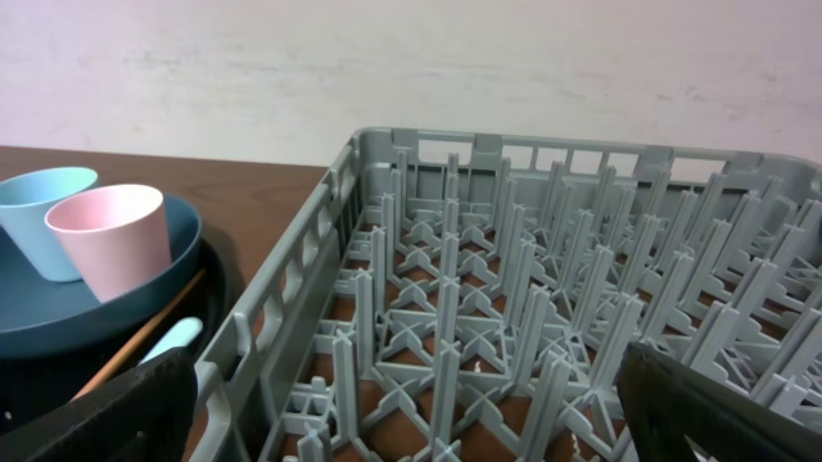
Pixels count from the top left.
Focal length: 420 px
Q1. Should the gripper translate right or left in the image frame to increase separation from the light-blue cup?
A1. right

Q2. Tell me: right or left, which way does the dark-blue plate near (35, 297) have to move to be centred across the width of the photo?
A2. right

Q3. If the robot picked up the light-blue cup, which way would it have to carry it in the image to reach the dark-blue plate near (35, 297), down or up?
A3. down

